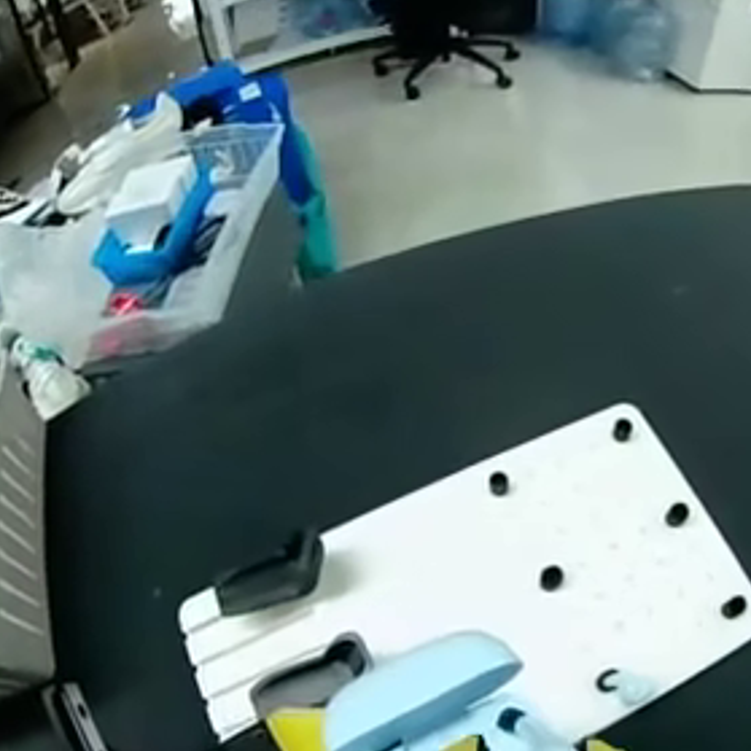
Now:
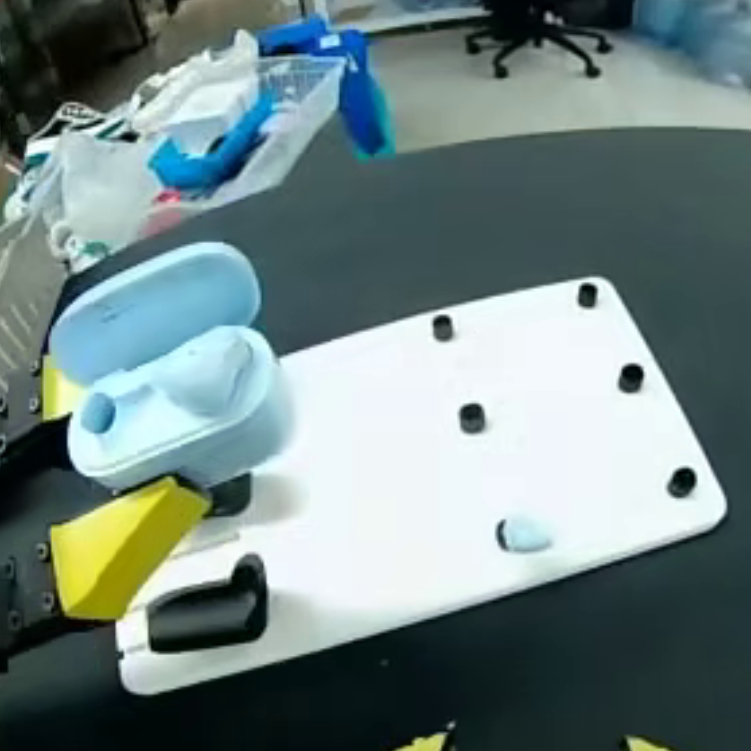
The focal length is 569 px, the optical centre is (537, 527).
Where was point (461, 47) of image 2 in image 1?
[369, 69]
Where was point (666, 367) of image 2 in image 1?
[703, 495]
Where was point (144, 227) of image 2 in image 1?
[102, 338]
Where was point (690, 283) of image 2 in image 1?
[704, 393]
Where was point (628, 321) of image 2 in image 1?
[663, 454]
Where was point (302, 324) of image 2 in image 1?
[347, 487]
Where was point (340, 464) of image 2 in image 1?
[438, 638]
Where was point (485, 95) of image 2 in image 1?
[400, 120]
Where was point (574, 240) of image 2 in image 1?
[589, 358]
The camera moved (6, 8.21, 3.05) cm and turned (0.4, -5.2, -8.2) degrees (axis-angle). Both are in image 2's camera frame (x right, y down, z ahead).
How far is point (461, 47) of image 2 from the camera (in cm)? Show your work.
Match in image 1: (369, 69)
Lens distortion: too large to triangulate
Estimated depth ≈ 198.7 cm
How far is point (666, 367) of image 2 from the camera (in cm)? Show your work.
Match in image 1: (703, 495)
Lens distortion: too large to triangulate
Estimated depth ≈ 29.0 cm
